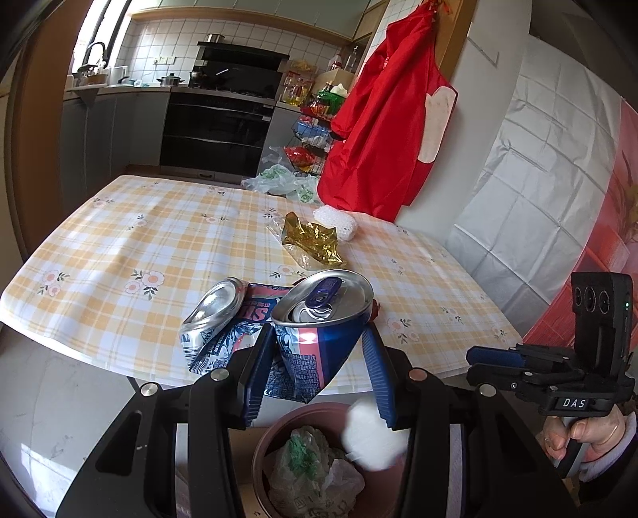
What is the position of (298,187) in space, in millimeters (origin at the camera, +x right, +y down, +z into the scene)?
(-103, -439, 1336)

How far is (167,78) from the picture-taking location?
1.465 metres

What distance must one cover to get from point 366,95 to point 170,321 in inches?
32.84

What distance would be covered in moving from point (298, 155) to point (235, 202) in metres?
1.042

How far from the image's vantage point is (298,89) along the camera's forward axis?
172.0cm

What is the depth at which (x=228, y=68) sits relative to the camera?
162.8cm

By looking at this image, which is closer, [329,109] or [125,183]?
[125,183]

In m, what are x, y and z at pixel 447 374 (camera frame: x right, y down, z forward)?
(0.233, 0.197, 0.364)

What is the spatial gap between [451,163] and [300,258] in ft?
2.327

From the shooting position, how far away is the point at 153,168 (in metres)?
1.679

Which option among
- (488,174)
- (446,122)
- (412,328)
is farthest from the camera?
(488,174)

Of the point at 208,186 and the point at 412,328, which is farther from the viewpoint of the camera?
the point at 208,186

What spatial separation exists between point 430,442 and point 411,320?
0.443 m

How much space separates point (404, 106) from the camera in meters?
0.610

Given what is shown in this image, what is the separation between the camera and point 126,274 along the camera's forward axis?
0.305 meters

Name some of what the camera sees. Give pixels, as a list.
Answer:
- brown bin (271, 442)
- crushed blue can (323, 318)

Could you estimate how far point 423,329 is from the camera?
1.460 feet

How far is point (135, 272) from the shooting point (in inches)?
12.48
